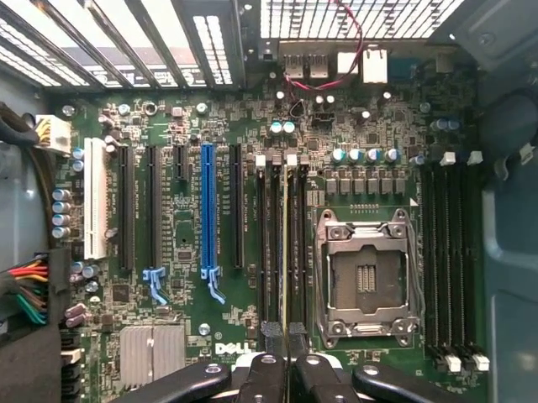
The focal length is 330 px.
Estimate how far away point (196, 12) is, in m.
0.151
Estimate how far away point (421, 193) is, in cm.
25.1
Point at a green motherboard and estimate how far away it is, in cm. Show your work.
Location: (294, 155)
Edges: (105, 247), (480, 234)
Apparent size = sqrt((480 - 105)^2 + (247 - 234)^2) = 375 px
Real size ≈ 28.4 cm
Distance = focal length * real size / apparent size = 330 * 28.4 / 375 = 25.0 cm
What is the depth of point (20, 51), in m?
0.187
